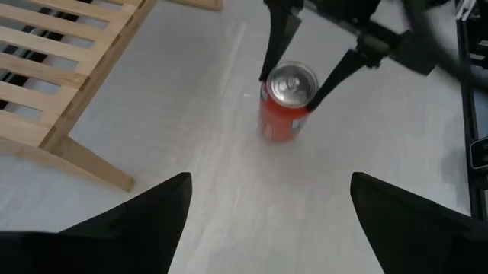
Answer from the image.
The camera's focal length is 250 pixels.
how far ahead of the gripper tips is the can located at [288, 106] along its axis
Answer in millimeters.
168 millimeters.
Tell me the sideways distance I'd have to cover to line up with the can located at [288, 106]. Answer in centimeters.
Right 3.5 centimeters.
